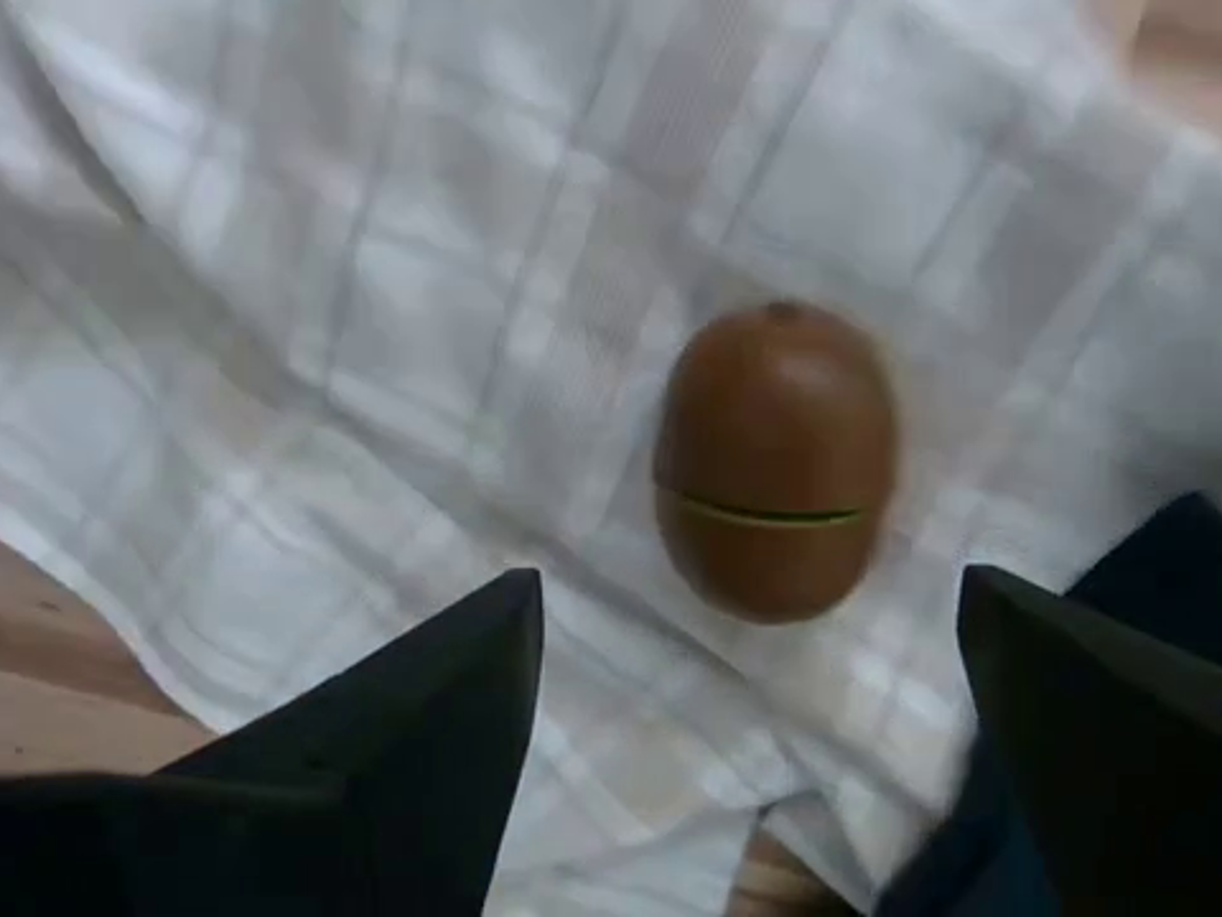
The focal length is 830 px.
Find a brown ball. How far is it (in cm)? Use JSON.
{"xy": [777, 444], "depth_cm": 15.3}
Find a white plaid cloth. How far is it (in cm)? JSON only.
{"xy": [301, 255], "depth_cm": 18.8}
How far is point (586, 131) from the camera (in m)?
0.177
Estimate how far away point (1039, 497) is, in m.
0.186
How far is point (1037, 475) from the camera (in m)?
0.186
